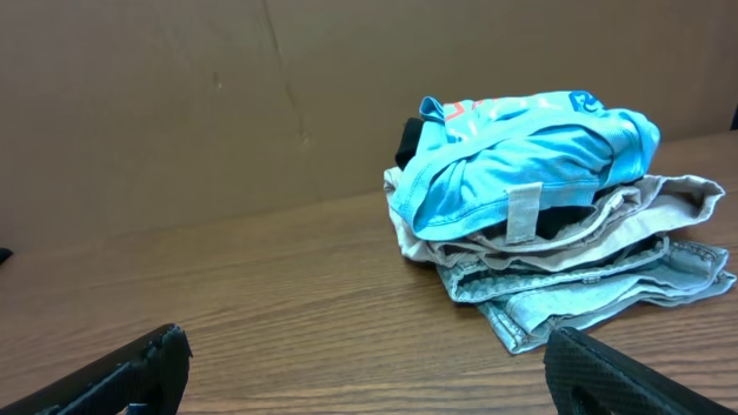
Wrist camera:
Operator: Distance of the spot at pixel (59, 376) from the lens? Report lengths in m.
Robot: 0.386 m
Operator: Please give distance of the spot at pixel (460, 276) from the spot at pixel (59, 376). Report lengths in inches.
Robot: 16.4 in
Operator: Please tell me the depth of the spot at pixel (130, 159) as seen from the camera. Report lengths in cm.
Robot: 61.8 cm
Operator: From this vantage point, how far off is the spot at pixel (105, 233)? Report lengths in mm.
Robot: 695 mm
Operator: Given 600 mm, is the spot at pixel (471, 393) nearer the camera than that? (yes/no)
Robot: yes
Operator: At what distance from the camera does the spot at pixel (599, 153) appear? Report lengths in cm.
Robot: 30.3 cm
